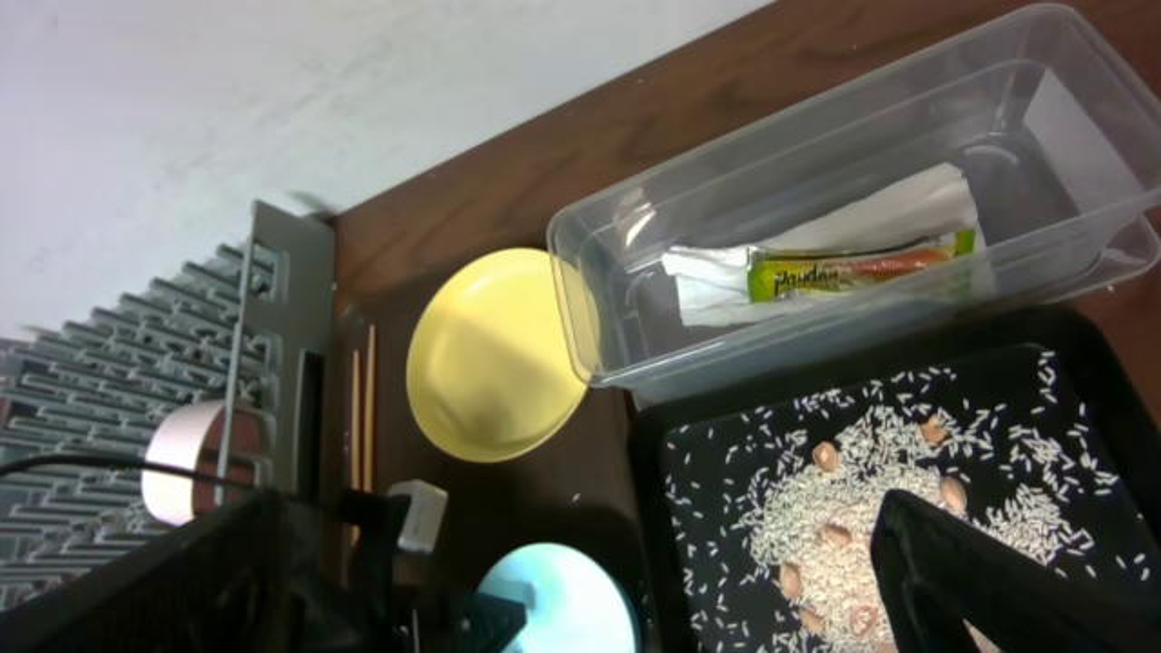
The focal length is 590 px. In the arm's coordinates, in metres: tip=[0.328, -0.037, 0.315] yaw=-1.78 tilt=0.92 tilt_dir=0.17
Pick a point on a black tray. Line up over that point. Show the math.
Black tray: pixel (1049, 327)
Where the gripper would land: (805, 564)
Offset right in the picture ≈ 0.153 m
Offset up in the picture ≈ 0.127 m
Picture right, in the arm's axes = (cos(yaw), sin(yaw)) = (cos(-1.78), sin(-1.78)) = (-0.208, -0.978)
Picture up, in the arm's axes = (-sin(yaw), cos(yaw)) = (0.978, -0.208)
Move = offset right × picture right + offset up × picture up = 0.153 × (-0.208, -0.978) + 0.127 × (0.978, -0.208) = (0.092, -0.176) m
Goal = tip + move = (0.328, -0.037) + (0.092, -0.176) = (0.420, -0.213) m
Length of the move = √(0.092² + (-0.176)²) = 0.199 m
Already lined up (within 0.02 m)? 0.199 ≥ 0.02, so no
